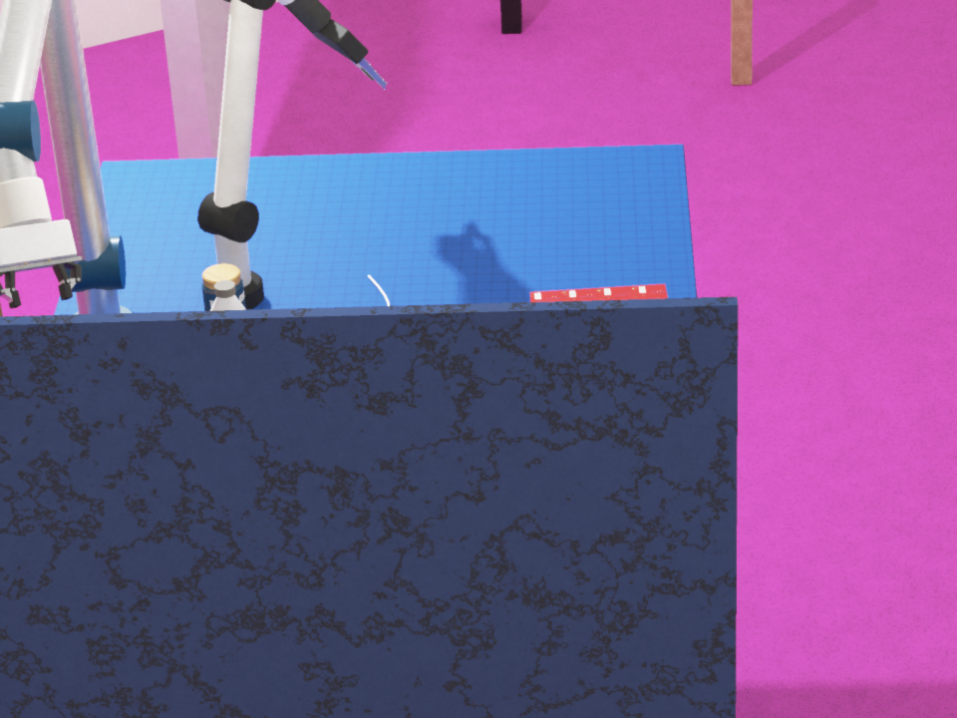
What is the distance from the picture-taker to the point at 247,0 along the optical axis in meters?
3.928

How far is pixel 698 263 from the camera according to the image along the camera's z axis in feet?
19.864

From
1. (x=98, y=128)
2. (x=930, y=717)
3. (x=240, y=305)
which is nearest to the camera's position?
(x=240, y=305)

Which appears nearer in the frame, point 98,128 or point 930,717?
point 930,717

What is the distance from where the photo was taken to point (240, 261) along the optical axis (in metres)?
4.086

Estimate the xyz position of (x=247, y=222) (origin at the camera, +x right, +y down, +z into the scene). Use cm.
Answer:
(-35.3, -20.8, 405.4)

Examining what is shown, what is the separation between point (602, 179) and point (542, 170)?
0.108 meters

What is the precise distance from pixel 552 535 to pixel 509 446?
0.141 metres

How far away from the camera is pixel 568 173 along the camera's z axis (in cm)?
445.7

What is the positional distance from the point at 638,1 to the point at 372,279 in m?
3.310

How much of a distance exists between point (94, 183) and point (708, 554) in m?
1.161

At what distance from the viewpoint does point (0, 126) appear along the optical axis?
344.2 centimetres

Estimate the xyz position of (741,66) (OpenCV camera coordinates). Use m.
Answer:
(0.674, -0.751, 6.798)

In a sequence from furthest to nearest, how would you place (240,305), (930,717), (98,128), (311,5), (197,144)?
(98,128) → (197,144) → (930,717) → (311,5) → (240,305)

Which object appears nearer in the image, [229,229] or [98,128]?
[229,229]

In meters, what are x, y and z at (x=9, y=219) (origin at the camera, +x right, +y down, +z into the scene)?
(-0.609, -0.180, 3.436)

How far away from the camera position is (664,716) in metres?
3.404

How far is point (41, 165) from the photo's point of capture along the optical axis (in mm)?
6631

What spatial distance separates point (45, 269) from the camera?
6173 mm

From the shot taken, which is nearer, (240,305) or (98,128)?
(240,305)

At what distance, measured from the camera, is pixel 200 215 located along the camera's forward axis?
405.6 cm

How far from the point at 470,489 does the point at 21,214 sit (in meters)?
0.709

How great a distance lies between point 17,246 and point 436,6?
4.021 meters
